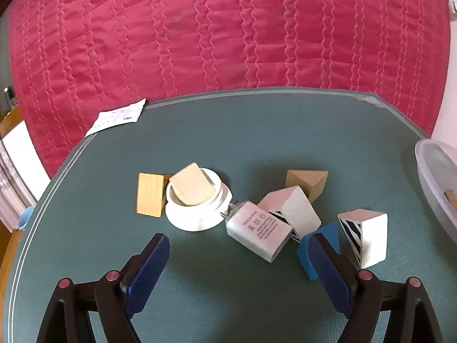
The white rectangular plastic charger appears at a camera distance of 5.4 inches.
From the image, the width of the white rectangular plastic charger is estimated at 1.2 inches.
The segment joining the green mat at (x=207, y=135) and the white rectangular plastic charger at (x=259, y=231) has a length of 7.4 inches.
